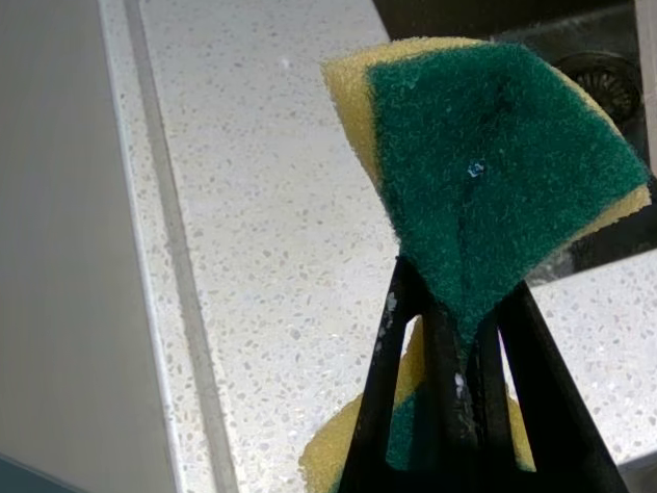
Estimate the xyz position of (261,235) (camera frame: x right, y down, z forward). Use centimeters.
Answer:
(-3.6, -0.6, 38.2)

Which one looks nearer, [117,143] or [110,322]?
[110,322]

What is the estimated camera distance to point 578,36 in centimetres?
73.8

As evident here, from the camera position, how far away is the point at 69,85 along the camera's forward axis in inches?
14.72

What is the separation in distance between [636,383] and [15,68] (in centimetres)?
32.0

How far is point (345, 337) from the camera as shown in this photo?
0.341 m

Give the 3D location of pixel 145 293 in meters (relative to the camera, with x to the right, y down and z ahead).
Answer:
(-0.094, 0.025, 0.361)

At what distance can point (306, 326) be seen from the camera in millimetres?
348

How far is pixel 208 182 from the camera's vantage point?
1.331ft

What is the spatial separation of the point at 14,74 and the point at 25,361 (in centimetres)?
14.4

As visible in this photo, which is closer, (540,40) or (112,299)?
(112,299)

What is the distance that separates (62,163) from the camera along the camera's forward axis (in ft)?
1.072

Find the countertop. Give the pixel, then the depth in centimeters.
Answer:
(270, 219), 38.6 centimeters

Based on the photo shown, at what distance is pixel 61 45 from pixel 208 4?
13.4 cm

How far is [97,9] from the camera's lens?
1.547 ft

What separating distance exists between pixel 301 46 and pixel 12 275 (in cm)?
27.0

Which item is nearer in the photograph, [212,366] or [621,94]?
[212,366]

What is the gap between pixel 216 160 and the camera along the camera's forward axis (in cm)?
41.3
